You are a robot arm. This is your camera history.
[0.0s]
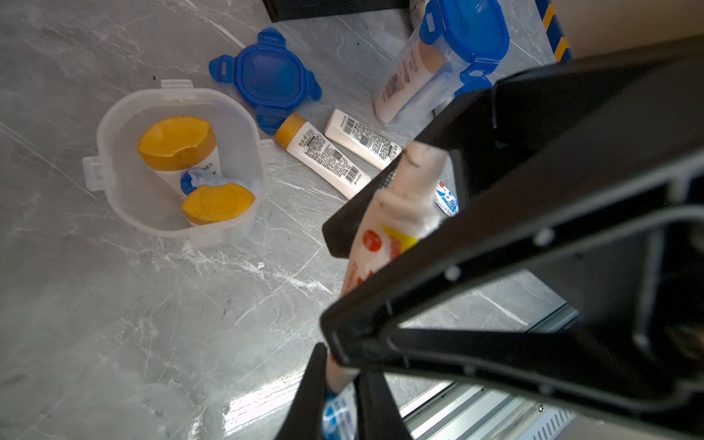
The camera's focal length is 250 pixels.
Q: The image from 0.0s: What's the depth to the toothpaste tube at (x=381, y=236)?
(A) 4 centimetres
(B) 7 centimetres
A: B
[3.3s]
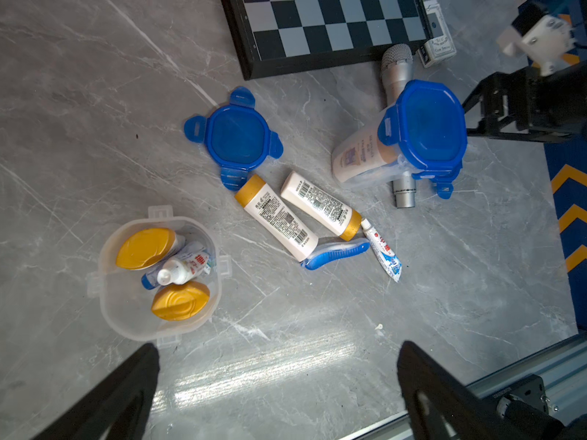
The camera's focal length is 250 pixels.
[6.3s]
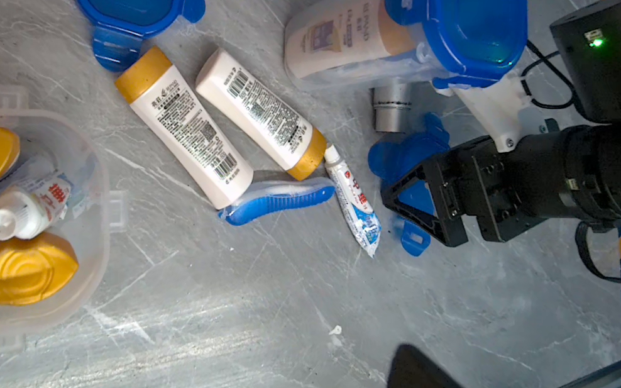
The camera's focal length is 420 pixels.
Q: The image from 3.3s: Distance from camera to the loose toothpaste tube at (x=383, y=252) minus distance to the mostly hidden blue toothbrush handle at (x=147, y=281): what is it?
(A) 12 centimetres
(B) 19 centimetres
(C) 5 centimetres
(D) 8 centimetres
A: B
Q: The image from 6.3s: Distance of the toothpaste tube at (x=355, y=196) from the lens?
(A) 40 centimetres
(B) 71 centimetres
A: A
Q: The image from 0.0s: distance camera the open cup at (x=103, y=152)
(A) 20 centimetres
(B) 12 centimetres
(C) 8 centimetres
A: B
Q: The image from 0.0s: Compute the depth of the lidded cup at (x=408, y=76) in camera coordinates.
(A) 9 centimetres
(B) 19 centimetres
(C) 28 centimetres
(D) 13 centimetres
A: C
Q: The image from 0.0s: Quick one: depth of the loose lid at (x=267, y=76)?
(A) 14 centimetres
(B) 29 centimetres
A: B
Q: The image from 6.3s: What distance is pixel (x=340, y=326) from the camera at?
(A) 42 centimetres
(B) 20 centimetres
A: A
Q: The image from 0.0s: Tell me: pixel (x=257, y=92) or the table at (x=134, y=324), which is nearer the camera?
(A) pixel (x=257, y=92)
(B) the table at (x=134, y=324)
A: B
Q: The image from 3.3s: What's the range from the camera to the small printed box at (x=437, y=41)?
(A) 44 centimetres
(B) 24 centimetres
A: A
